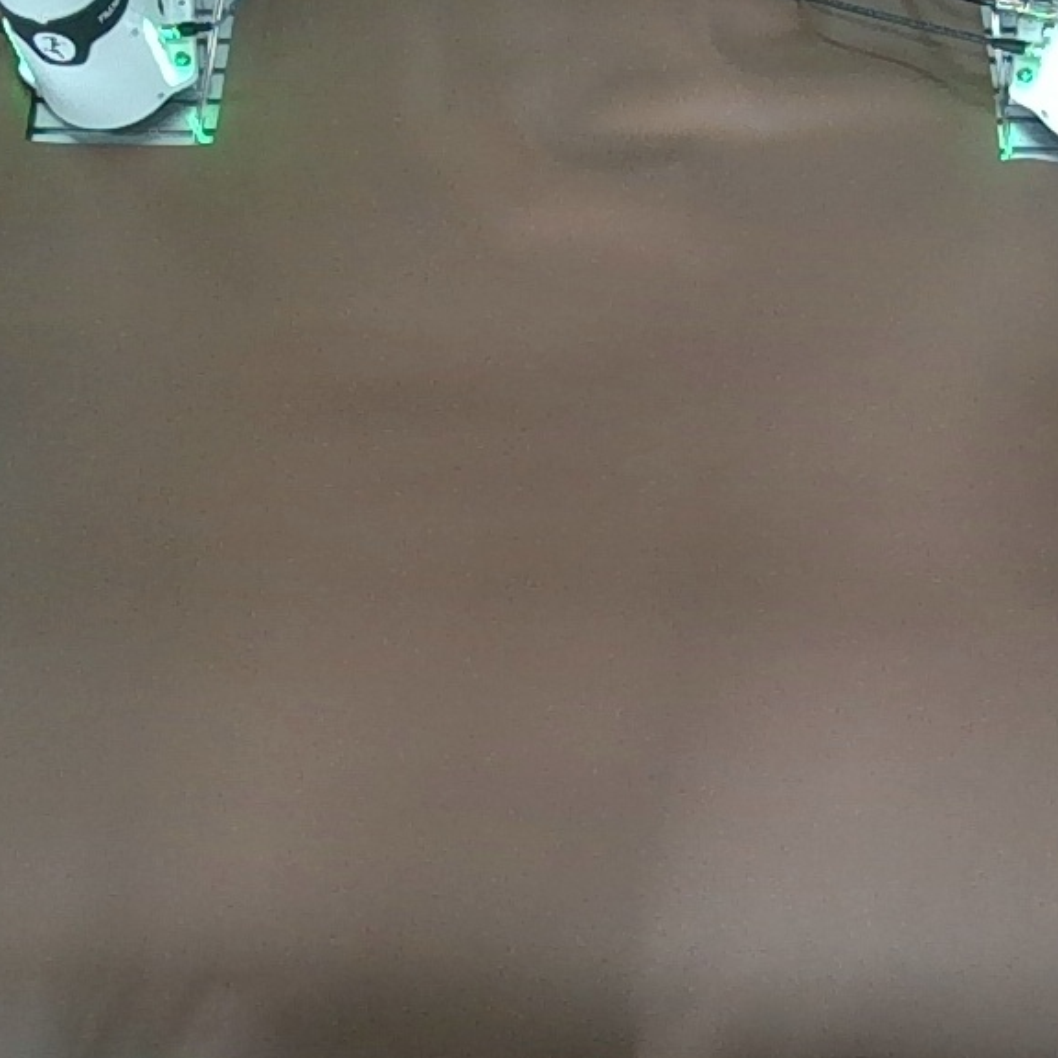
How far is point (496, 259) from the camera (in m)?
1.205
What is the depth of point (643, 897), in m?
1.008
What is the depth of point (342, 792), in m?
1.034
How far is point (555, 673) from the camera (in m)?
1.070
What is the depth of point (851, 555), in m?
1.106
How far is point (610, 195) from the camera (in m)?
1.214
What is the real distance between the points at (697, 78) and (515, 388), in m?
0.389
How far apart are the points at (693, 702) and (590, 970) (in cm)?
24.3
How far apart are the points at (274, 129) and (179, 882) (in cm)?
76.0
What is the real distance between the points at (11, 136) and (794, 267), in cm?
82.2
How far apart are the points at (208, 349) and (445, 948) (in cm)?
61.2
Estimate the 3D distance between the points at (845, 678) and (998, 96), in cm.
65.9
